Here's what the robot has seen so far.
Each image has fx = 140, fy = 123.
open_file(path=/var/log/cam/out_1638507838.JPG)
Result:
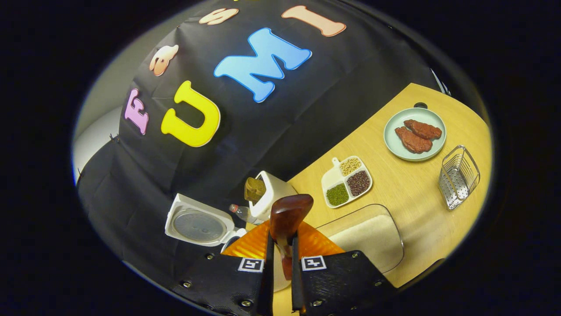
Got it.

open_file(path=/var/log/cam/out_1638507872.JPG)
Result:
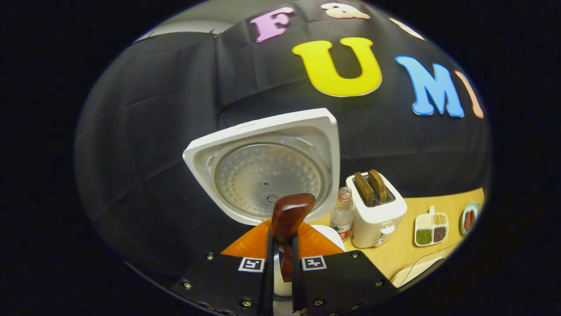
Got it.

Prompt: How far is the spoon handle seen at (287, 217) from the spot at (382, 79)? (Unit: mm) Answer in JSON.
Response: {"answer_mm": 571}

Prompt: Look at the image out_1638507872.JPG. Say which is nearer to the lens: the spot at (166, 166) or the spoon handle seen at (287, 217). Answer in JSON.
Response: {"answer": "spoon handle seen at (287, 217)"}

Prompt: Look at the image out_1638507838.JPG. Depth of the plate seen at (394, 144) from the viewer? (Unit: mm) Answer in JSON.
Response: {"answer_mm": 312}

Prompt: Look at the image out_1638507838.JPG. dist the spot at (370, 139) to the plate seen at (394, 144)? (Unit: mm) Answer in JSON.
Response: {"answer_mm": 110}

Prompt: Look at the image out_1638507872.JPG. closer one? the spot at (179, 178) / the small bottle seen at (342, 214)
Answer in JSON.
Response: {"answer": "small bottle seen at (342, 214)"}

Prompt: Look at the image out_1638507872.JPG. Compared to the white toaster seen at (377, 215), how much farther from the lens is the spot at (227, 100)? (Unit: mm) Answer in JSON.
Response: {"answer_mm": 386}

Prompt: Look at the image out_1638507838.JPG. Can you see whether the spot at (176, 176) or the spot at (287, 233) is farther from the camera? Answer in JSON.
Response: {"answer": "spot at (176, 176)"}

